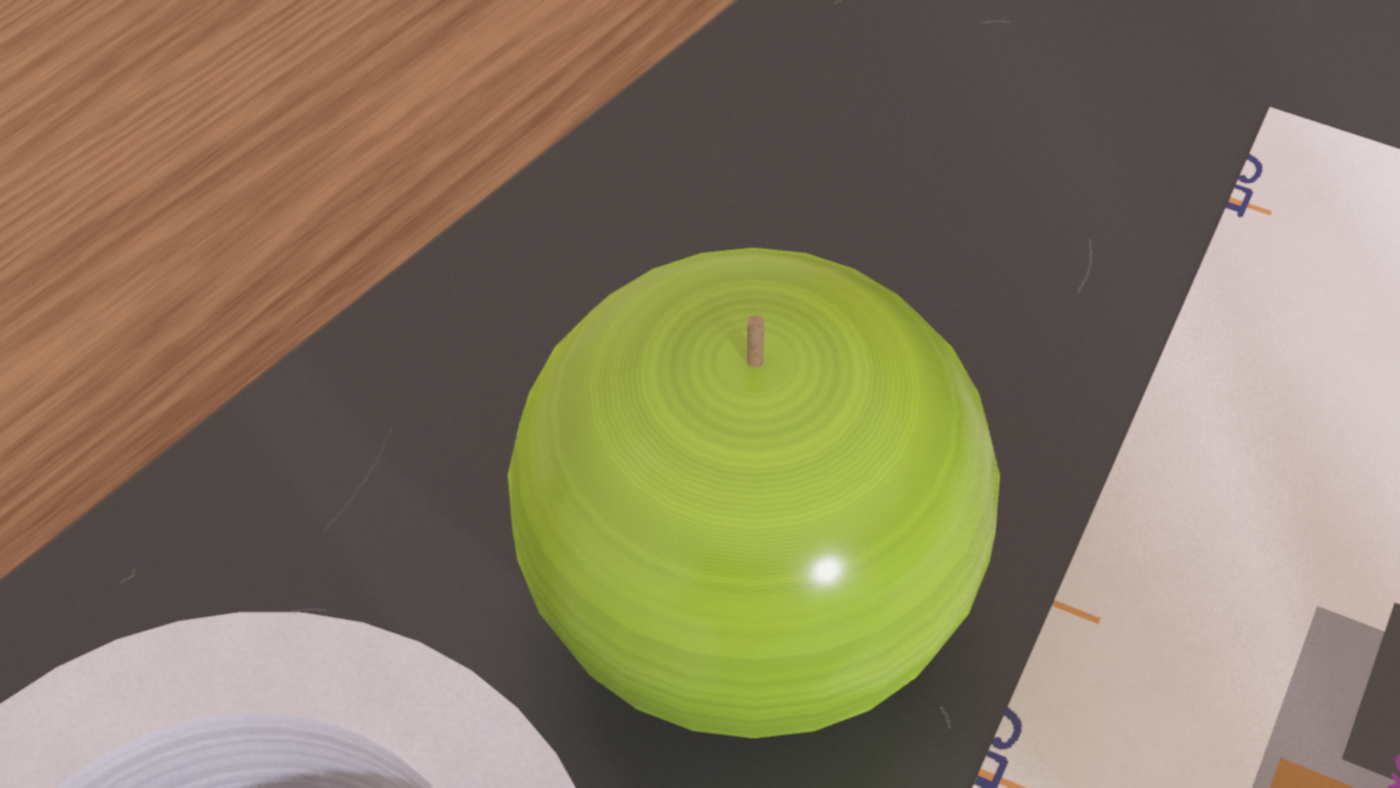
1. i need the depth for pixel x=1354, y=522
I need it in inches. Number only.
15.6
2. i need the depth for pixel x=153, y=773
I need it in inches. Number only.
13.1
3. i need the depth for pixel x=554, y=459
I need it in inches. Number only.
13.2
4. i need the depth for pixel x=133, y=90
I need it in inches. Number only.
66.7
